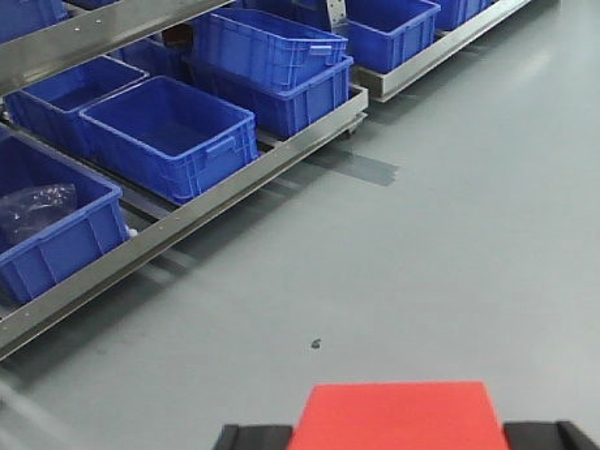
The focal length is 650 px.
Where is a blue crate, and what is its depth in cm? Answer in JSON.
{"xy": [176, 140], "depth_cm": 210.4}
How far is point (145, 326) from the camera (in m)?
1.743
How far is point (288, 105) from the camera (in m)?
2.046
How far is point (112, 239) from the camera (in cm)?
168.8
